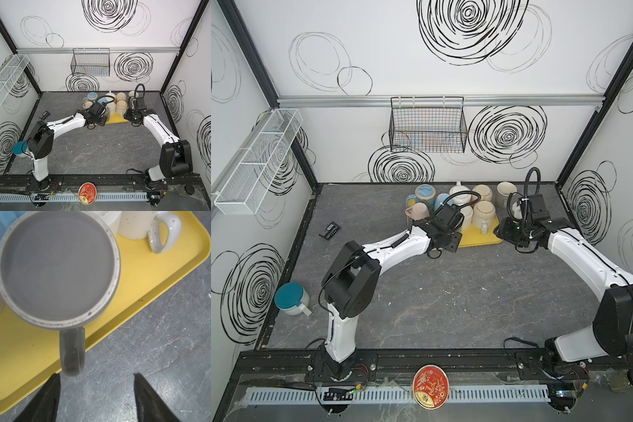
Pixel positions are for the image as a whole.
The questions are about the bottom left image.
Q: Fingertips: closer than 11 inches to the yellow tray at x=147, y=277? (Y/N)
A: Y
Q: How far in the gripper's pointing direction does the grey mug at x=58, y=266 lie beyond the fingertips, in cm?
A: I'd say 2.3 centimetres.
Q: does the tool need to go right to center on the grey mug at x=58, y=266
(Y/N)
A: N
